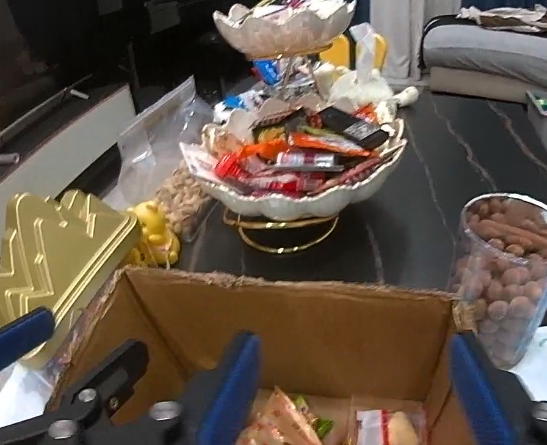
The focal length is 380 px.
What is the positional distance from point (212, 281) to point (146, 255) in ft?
0.713

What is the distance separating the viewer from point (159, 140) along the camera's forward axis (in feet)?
1.728

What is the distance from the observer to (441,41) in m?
1.490

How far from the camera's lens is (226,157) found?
45.3 cm

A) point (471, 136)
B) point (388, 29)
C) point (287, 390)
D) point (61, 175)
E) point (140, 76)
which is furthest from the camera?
point (388, 29)

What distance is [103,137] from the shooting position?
146.6cm

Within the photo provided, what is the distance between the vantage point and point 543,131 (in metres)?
1.198

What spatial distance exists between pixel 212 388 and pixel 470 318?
0.153 metres

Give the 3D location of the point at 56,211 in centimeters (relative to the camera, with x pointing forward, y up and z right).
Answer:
(33.7, 1.3, -22.3)

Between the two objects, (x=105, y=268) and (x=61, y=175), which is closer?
(x=105, y=268)

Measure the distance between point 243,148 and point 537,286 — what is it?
35.5cm

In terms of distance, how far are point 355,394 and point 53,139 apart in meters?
1.360

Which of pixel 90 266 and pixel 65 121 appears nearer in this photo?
pixel 90 266

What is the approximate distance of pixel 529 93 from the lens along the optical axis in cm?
134.3

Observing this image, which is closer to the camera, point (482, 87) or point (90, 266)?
point (90, 266)

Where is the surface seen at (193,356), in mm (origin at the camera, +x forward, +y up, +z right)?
(310, -114, -73)

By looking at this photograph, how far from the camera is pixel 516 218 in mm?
277

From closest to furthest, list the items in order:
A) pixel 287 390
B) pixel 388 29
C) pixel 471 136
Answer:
pixel 287 390 → pixel 471 136 → pixel 388 29

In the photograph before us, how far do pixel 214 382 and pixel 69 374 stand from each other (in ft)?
0.521

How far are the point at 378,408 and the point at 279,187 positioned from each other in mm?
260

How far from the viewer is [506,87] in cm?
141.1

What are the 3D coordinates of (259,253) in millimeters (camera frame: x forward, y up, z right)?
(486, -40, -19)

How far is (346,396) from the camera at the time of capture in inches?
11.54
